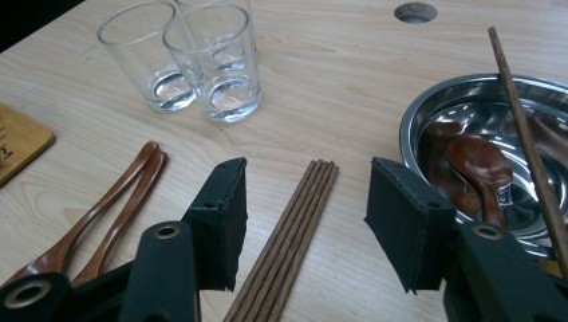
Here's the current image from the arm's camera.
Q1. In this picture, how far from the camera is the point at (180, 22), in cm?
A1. 26.1

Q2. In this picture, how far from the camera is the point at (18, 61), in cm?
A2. 42.3

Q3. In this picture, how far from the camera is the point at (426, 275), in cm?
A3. 7.4

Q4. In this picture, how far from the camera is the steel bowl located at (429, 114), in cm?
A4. 21.1

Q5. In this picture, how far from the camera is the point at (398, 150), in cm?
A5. 24.2

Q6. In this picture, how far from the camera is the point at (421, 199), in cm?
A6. 7.5

